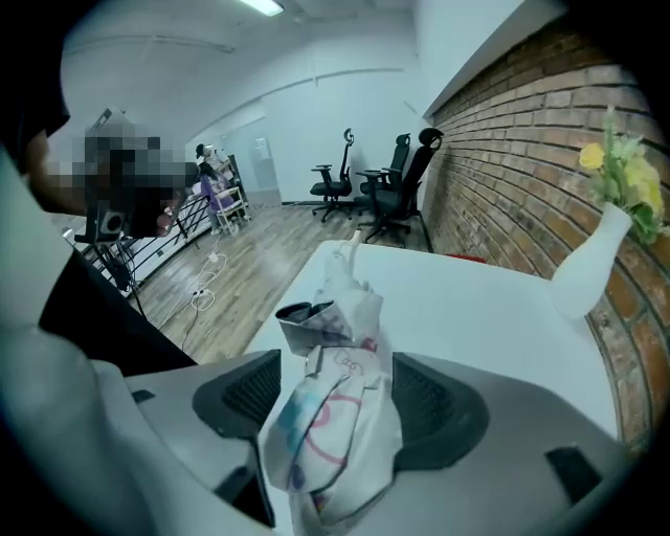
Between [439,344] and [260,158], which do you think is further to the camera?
[260,158]

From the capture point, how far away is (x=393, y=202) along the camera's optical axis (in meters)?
1.327

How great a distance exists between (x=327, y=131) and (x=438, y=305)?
106.96 inches

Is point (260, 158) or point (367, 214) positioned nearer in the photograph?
point (367, 214)

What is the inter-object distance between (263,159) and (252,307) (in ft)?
9.749

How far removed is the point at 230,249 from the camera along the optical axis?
1.918 metres

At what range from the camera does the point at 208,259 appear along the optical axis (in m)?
1.823

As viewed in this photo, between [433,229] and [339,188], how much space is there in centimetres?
128.2

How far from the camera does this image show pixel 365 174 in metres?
1.265

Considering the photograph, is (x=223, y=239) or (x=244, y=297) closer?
(x=244, y=297)

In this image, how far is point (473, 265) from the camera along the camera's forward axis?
229mm

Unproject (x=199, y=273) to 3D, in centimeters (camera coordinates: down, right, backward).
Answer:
(3.2, -169.0, -161.9)

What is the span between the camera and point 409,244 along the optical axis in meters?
1.634

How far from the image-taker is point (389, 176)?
1744 millimetres

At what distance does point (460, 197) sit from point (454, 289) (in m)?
1.057

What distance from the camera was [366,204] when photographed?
1.494 metres

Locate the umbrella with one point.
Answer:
(330, 420)

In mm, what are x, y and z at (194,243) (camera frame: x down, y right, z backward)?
(-495, -2499, -2241)
